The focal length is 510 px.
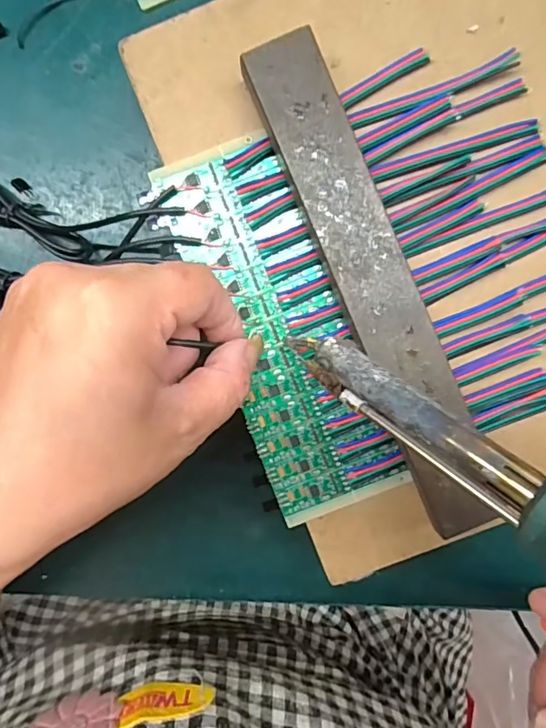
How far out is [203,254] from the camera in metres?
0.219

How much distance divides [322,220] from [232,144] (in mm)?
55

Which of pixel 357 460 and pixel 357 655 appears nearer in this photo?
pixel 357 460

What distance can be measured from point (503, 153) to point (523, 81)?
0.031 metres

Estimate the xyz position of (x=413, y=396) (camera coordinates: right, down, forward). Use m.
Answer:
(0.045, 0.010, 0.163)

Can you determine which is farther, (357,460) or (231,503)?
(231,503)

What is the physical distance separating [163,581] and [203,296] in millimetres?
169

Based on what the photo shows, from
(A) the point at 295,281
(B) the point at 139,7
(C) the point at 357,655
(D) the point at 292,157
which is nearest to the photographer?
(D) the point at 292,157

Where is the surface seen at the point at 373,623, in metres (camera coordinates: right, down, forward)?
(0.067, 0.173, 0.337)

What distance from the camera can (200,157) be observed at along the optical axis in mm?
218

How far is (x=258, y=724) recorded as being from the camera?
19.3 centimetres

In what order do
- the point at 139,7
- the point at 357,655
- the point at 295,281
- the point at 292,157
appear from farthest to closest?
the point at 357,655 > the point at 139,7 > the point at 295,281 > the point at 292,157

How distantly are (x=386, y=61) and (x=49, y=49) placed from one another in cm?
16.5

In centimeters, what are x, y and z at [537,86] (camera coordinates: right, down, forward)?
(11.2, -11.8, 21.4)

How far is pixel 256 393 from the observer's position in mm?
222

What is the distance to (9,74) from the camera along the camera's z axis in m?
0.253

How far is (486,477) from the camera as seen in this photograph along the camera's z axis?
0.479 ft

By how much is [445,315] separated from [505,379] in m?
0.038

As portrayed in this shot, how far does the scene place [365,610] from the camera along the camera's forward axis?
341 millimetres

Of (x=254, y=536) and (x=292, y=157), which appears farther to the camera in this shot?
(x=254, y=536)

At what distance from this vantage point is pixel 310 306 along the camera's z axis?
0.725 feet

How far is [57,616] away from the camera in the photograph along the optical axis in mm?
307

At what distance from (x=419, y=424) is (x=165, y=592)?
0.182 metres
